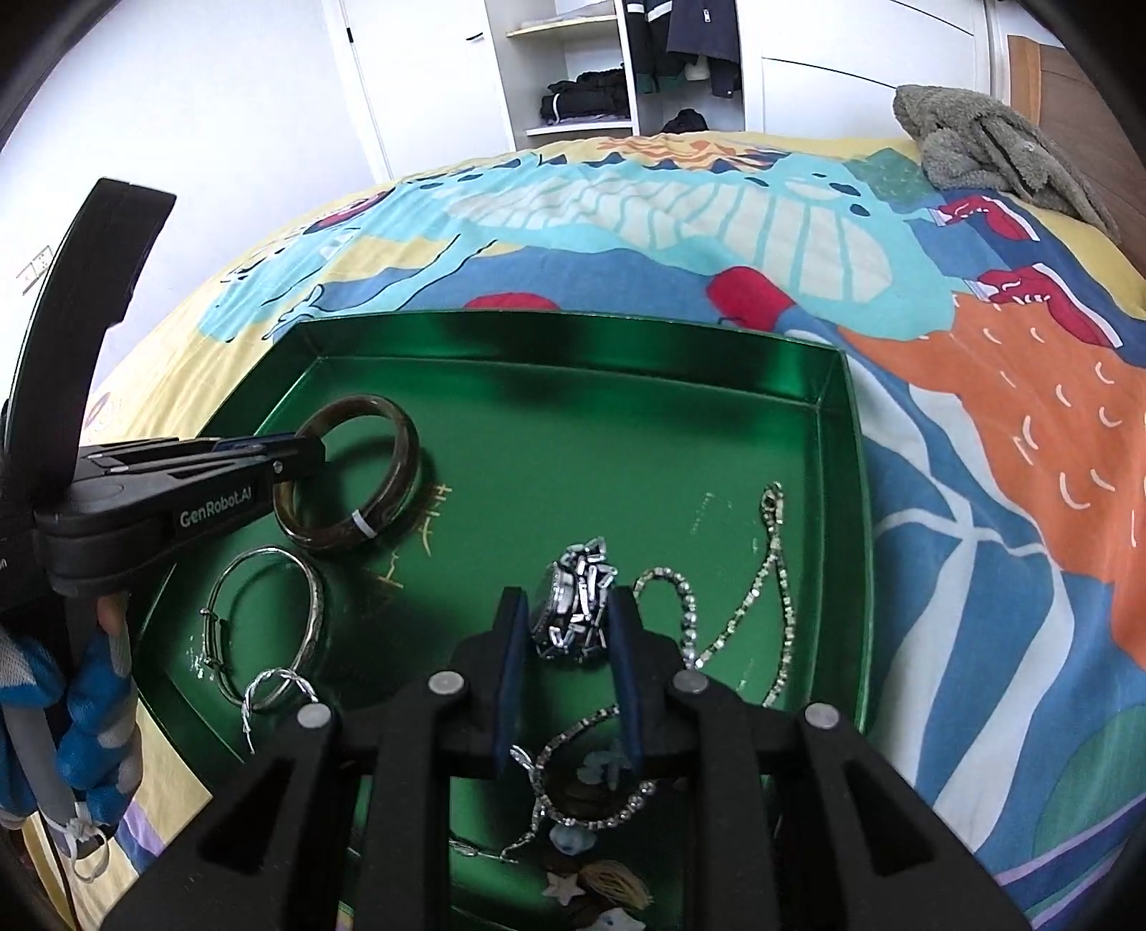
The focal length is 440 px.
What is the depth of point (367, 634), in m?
0.135
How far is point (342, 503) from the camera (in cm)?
17.3
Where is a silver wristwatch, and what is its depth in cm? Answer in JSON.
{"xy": [576, 593], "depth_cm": 12.5}
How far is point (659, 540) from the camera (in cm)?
14.3
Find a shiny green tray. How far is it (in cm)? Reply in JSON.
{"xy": [822, 386], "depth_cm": 15.4}
